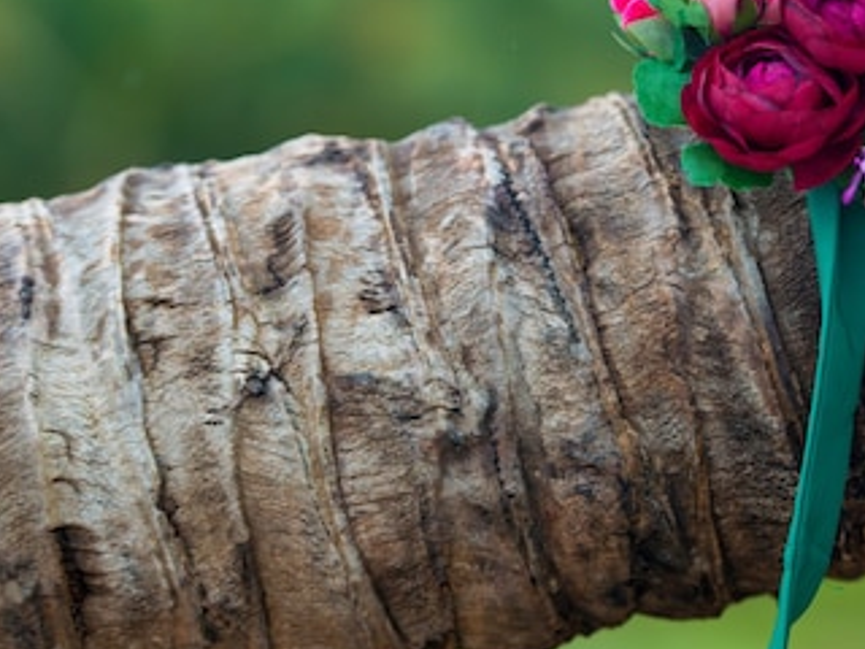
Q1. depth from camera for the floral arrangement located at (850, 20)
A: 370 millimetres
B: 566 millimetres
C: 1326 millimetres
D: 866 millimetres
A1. D

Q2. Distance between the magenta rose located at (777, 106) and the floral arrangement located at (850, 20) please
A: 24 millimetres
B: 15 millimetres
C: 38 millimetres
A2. C

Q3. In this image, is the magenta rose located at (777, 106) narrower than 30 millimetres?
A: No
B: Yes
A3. A

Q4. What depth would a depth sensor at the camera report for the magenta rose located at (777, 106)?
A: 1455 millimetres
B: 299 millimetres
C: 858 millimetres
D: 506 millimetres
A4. C

